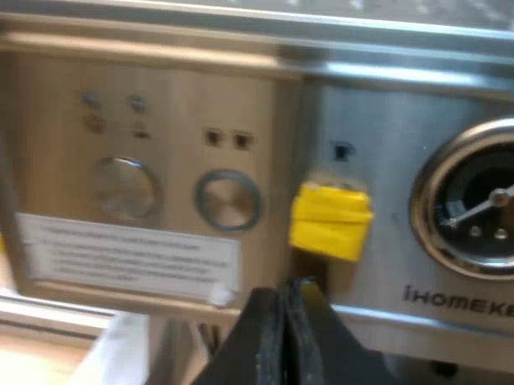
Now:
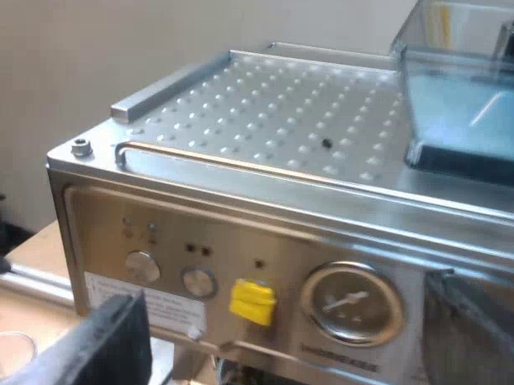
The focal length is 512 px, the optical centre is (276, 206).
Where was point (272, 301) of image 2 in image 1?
[369, 215]
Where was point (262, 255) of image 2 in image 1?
[348, 132]
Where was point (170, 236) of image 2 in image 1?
[174, 119]
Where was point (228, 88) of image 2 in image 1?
out of view
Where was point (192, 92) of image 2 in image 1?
out of view
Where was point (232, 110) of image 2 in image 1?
out of view
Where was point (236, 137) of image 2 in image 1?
out of view
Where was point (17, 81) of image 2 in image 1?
out of view
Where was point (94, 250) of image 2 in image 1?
[34, 167]
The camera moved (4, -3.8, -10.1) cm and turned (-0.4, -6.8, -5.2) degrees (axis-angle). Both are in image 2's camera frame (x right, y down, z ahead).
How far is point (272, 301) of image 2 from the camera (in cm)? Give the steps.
In image 1: (369, 215)
Lens distortion: small
With the camera's turn undone = (369, 215) rotated by (0.4, 6.8, 5.2) degrees = (432, 223)
Shift in x = 432 - 272 = 160 px
Pixels from centre = 432 - 276 = 156 px
Depth = (focal length × move right - pixels from centre × move ahead) / shift = (512 × 4 - 156 × (-10.1)) / 160 = (2048 - (-1575.6)) / 160 = 3623.6 / 160 = 22.6 cm
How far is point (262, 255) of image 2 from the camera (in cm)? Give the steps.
In image 1: (348, 132)
Lens distortion: small
With the camera's turn undone = (348, 132) rotated by (0.4, 6.8, 5.2) degrees = (418, 136)
Shift in x = 418 - 262 = 156 px
Pixels from centre = 418 - 276 = 142 px
Depth = (focal length × move right - pixels from centre × move ahead) / shift = (512 × 4 - 142 × (-10.1)) / 156 = (2048 - (-1434.2)) / 156 = 3482.2 / 156 = 22.3 cm
